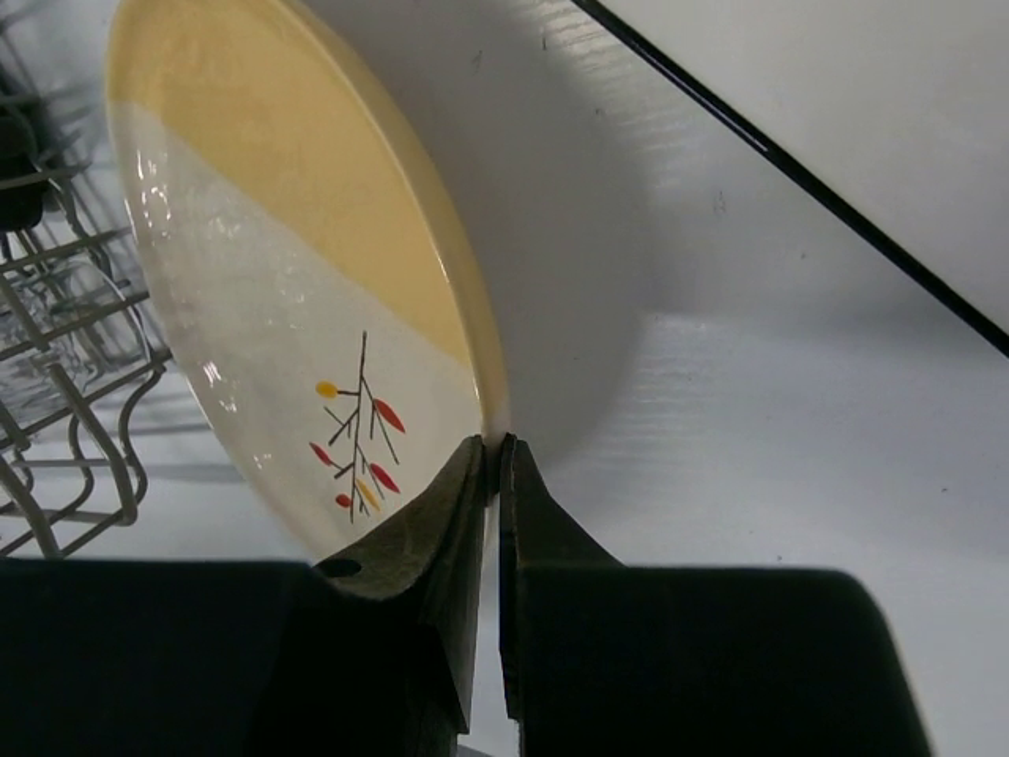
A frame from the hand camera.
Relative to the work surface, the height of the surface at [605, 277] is zero centimetres.
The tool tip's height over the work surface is six centimetres.
